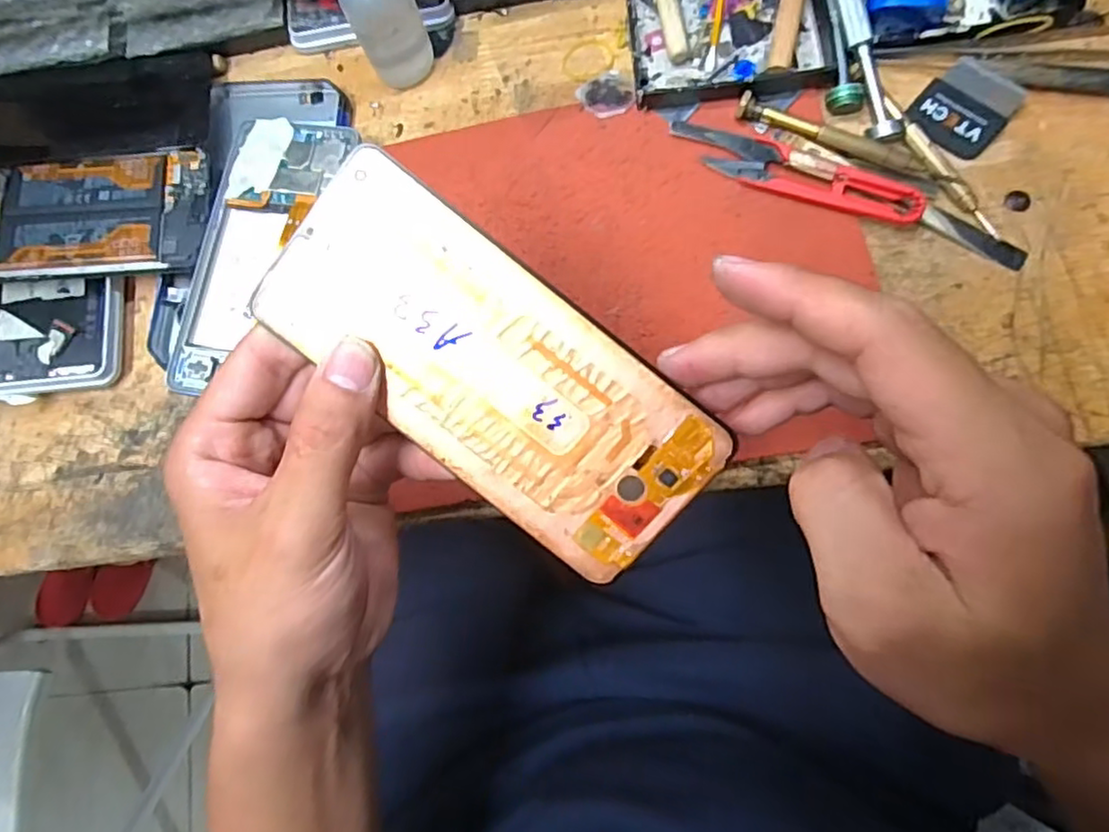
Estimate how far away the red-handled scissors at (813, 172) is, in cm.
32.6
